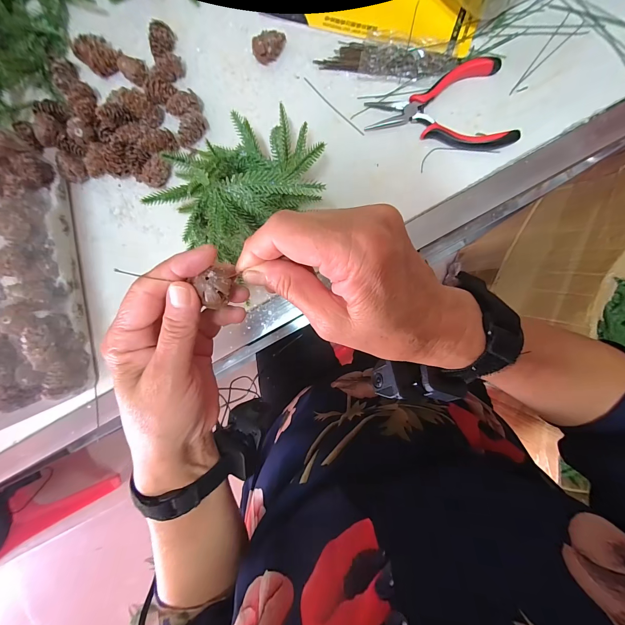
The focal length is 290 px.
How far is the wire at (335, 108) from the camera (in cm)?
30.0
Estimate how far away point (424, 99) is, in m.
0.280
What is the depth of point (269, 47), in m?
0.292
